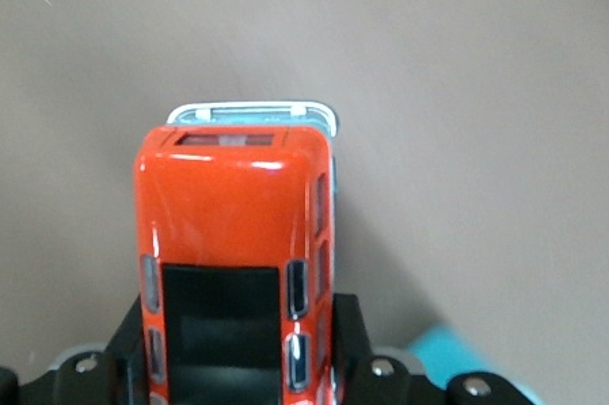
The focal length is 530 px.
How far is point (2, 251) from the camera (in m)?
0.313
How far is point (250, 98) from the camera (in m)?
0.309
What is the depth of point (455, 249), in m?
0.305
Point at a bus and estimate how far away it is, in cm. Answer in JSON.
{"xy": [236, 176], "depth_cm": 11.7}
